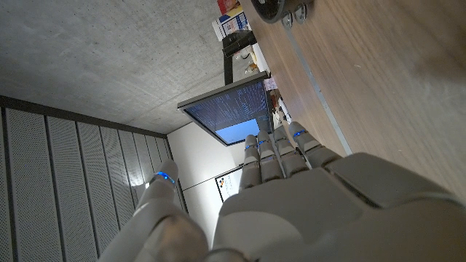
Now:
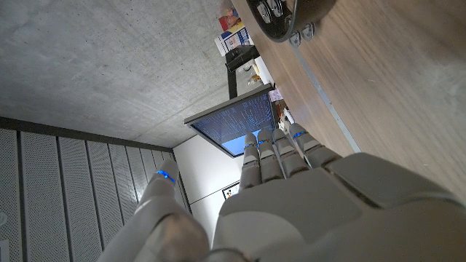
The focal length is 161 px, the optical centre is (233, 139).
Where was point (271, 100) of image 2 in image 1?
[266, 88]
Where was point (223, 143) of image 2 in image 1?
[217, 131]
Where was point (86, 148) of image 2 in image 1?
[76, 130]
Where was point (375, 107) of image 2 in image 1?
[359, 93]
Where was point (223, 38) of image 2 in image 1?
[221, 22]
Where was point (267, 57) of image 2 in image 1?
[264, 45]
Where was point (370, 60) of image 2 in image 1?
[357, 44]
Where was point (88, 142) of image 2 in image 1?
[78, 123]
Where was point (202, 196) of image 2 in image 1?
[195, 183]
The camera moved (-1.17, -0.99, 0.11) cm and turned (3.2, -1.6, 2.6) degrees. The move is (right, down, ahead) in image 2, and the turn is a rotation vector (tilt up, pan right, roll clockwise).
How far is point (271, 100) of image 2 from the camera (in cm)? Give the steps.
Same point in image 1: (266, 88)
Lens distortion: small, but non-square pixels can throw off triangulation
Estimated depth: about 64.9 cm
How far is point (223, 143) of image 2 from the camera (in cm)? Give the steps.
Same point in image 1: (217, 131)
Lens distortion: small
Corrected for the turn = (217, 131) rotated by (-3.2, 1.6, -2.6) degrees = (221, 141)
Parallax in x = 221 - 223 = -2 px, too small to triangulate
Estimated depth: about 92.6 cm
